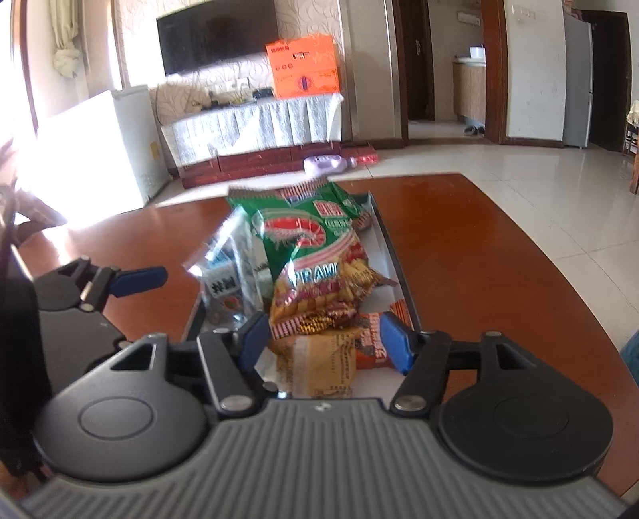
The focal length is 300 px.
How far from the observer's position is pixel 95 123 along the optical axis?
148.5 centimetres

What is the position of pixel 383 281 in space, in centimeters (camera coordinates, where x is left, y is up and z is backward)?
(-5.3, -2.9, -25.2)

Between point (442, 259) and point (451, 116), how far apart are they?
382.4cm

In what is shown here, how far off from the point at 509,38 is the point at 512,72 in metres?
0.338

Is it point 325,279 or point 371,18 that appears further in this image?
point 371,18

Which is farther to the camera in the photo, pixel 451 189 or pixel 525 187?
pixel 525 187

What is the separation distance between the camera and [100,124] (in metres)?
1.493

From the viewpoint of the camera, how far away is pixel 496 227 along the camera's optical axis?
35.6 centimetres

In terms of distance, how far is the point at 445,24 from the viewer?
2697 mm

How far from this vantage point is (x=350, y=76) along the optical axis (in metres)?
2.004

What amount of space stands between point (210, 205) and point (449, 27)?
3911mm

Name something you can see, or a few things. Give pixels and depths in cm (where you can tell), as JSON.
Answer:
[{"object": "brown table", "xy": [459, 248], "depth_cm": 33.3}, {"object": "yellow packet", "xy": [319, 359], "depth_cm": 17.7}, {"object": "white freezer", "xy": [100, 148], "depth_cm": 159.3}, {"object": "orange box", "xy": [303, 66], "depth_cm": 160.1}, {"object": "orange packet", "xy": [373, 339]}, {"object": "dark-rimmed tray", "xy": [393, 256]}]

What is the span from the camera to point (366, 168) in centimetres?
192.6

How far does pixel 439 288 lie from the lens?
28.7 centimetres

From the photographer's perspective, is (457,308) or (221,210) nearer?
(457,308)

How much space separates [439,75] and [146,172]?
3.421 meters

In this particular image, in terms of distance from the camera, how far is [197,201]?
20.71 inches

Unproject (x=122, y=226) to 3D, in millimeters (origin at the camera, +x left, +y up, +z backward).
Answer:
(390, 41, -491)
